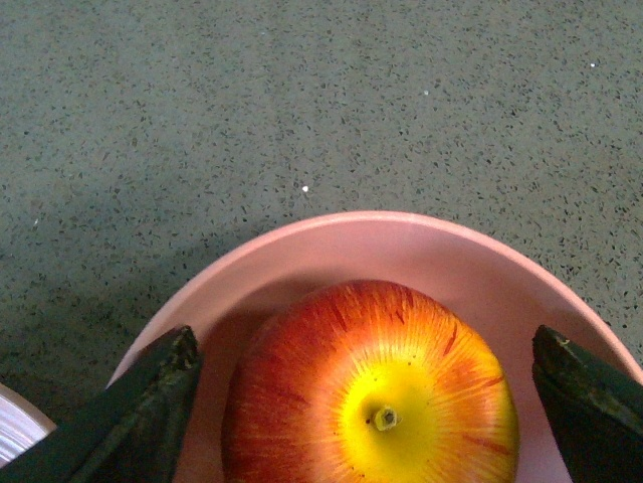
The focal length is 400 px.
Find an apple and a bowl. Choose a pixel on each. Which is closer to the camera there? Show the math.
Apple: pixel (371, 388), depth: about 8.5 cm
Bowl: pixel (403, 247), depth: about 11.6 cm
Compare the depths: 8.5 < 11.6
Answer: apple
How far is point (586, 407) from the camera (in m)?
0.08
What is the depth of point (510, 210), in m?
0.18
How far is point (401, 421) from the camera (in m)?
0.08
